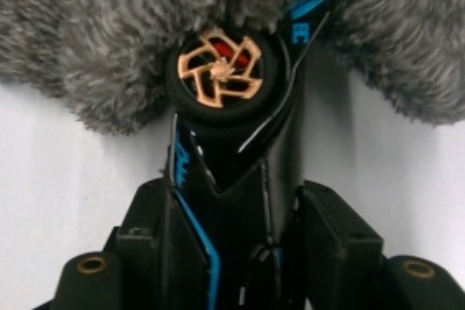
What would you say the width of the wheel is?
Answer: 1.9 cm.
